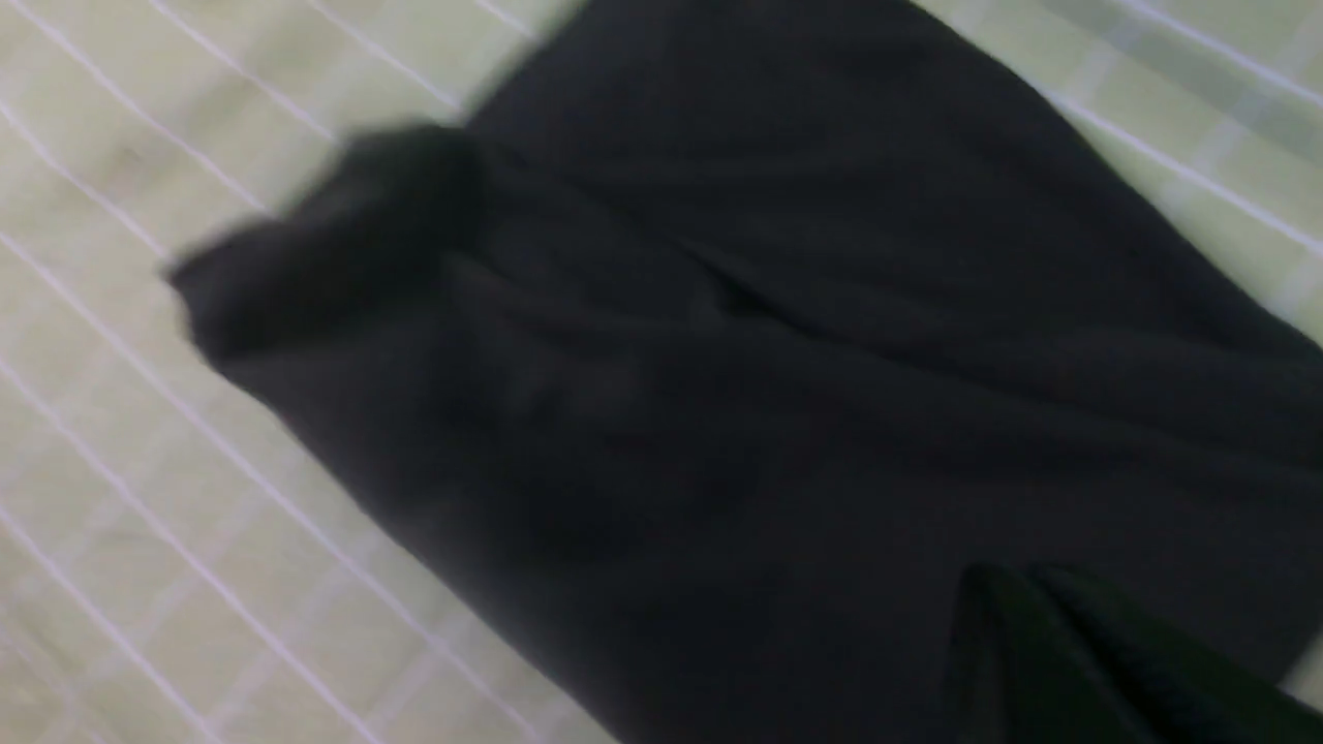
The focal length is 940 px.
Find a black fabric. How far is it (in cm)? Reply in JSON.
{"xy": [741, 339], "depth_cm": 30.9}
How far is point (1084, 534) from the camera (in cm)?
28.2
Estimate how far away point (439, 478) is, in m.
0.32
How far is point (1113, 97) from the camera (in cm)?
30.0
